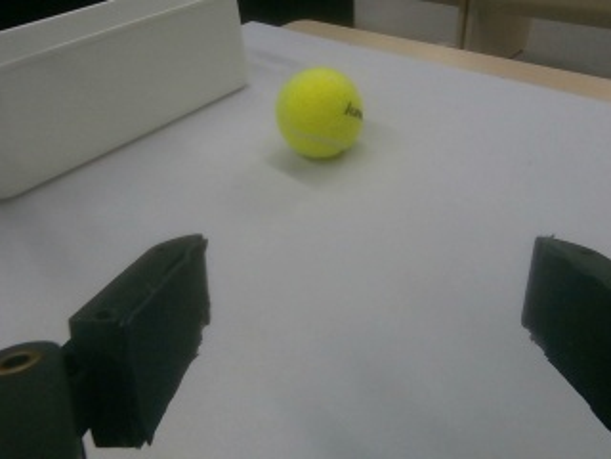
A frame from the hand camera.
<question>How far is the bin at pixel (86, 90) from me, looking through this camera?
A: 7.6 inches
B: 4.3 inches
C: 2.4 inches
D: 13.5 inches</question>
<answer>D</answer>
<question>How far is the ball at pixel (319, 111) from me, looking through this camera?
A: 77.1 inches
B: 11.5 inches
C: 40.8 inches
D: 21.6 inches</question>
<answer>B</answer>
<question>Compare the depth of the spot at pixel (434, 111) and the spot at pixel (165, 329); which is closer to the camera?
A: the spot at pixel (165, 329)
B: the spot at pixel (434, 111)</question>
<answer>A</answer>
